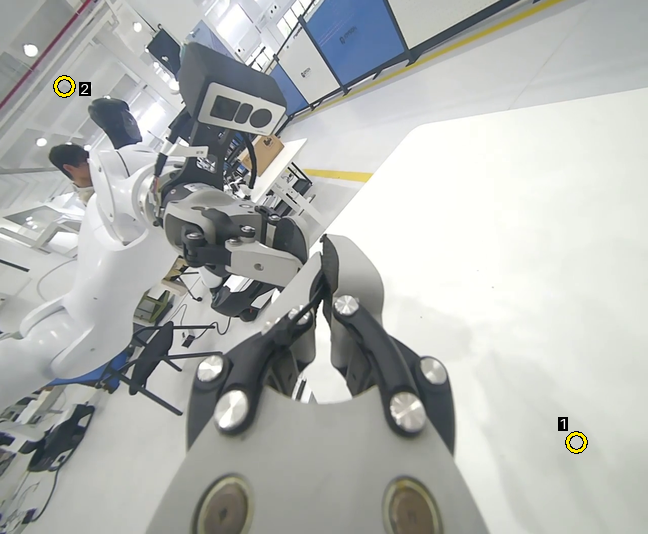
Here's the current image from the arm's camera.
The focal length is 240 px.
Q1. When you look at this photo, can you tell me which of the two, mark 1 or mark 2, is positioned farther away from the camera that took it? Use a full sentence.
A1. Checking mark 1 against mark 2, the farther from the camera turns out to be mark 2.

